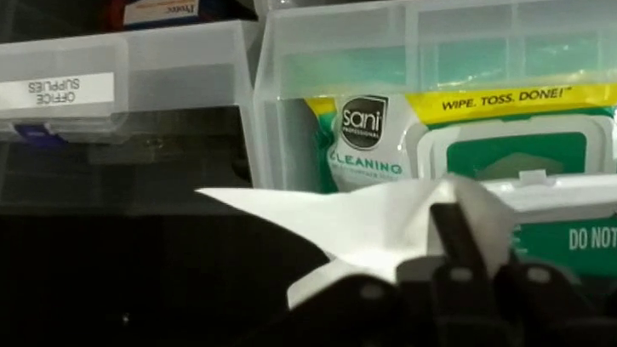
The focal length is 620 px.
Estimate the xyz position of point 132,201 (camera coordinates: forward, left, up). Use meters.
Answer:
(0.685, 0.188, -0.030)

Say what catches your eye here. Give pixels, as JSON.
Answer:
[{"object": "clear plastic bin", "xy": [555, 12]}]

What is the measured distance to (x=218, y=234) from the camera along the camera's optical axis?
0.706 metres

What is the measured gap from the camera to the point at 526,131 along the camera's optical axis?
0.331 metres

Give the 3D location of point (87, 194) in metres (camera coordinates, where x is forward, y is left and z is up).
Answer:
(0.627, 0.215, -0.021)

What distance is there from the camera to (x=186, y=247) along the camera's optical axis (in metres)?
0.722

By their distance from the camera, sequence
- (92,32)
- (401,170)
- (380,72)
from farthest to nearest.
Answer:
(92,32) → (401,170) → (380,72)

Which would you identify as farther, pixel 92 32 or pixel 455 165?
pixel 92 32

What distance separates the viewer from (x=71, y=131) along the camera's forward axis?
1.354 ft

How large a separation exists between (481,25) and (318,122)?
0.117 m

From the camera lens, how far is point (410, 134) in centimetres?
34.3

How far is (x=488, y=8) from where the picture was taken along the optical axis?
304 mm

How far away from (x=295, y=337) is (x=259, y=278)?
590mm

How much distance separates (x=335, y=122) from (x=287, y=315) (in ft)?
0.896

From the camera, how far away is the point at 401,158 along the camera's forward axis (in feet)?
1.153

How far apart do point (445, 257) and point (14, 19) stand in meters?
0.494

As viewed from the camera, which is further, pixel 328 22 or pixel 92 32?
pixel 92 32

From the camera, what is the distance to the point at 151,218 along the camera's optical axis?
2.349ft
